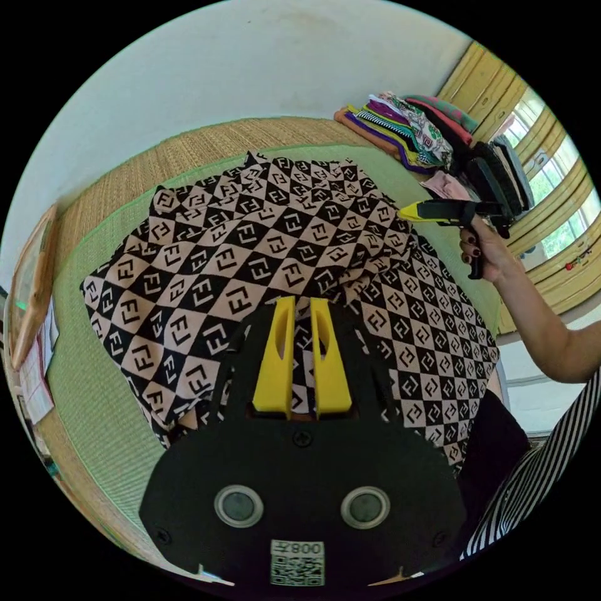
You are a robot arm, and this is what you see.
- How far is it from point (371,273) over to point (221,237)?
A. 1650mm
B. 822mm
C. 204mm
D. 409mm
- C
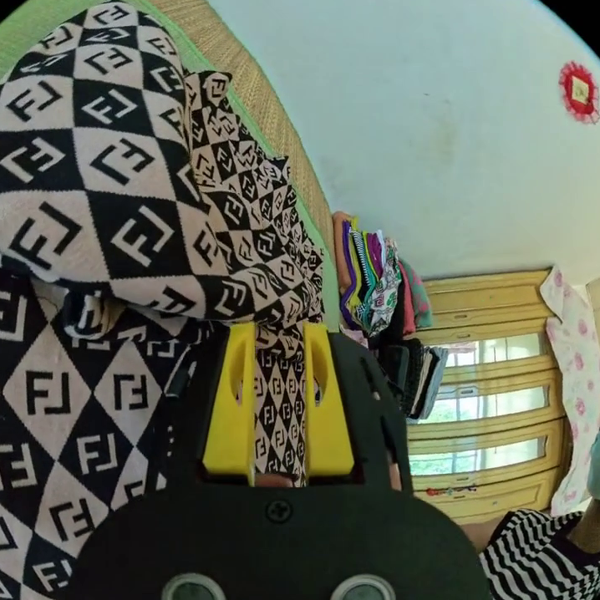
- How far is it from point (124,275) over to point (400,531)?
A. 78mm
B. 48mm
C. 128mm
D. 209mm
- C
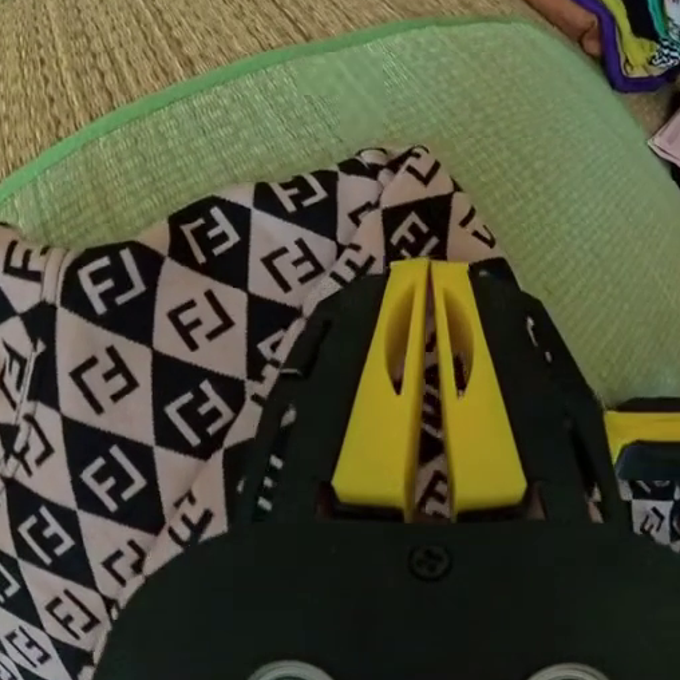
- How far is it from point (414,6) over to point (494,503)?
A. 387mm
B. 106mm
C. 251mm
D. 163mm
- A
